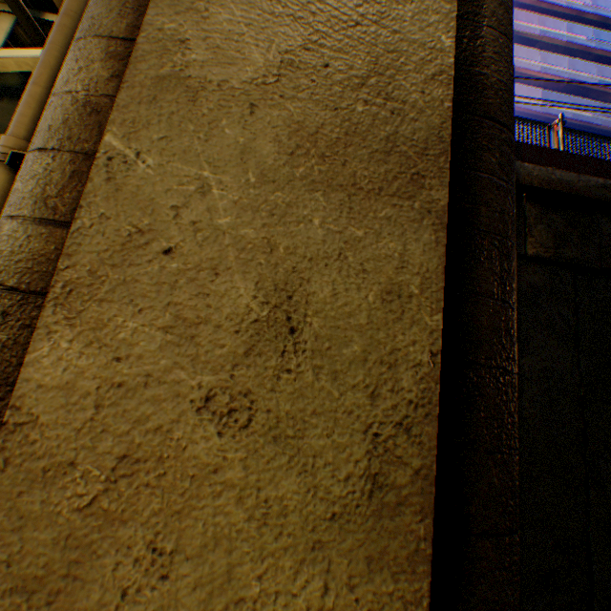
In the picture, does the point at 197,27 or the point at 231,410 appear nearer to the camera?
the point at 231,410

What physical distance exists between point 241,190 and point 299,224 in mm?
287

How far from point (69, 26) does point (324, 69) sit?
2160mm

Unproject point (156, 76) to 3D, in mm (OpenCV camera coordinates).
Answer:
(-668, -1023, 1366)

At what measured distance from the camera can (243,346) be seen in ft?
3.79

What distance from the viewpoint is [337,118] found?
1416 millimetres

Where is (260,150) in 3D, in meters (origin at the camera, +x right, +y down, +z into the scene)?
(-0.20, -0.68, 1.34)

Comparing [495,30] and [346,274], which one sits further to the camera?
[495,30]

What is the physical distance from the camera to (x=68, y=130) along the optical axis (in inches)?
66.8

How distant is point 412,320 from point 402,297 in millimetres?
102

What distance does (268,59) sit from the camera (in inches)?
57.0

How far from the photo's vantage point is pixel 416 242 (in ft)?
4.33

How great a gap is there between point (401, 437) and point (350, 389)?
257 millimetres

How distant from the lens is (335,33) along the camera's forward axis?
152 centimetres

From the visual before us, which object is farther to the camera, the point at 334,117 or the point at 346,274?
the point at 334,117

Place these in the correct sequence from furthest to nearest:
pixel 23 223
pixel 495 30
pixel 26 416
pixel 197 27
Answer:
pixel 495 30 > pixel 23 223 > pixel 197 27 > pixel 26 416

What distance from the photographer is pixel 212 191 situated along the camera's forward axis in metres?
1.28

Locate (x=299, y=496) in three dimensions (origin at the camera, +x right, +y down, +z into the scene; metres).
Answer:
(-0.02, 0.67, 1.06)

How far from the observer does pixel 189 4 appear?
1471mm

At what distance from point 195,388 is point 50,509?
567mm

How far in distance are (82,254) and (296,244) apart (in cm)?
82

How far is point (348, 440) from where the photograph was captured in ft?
3.67

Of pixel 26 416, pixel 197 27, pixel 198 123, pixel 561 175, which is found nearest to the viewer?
pixel 26 416
